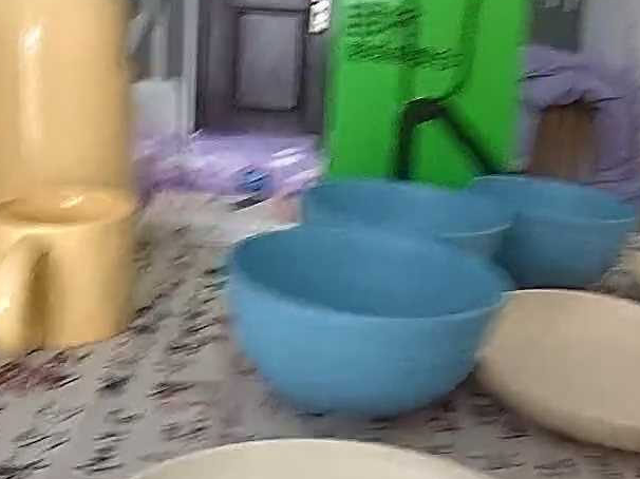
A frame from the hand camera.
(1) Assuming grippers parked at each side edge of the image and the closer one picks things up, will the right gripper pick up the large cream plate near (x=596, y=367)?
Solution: Yes.
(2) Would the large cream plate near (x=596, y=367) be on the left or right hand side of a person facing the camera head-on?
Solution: Left.
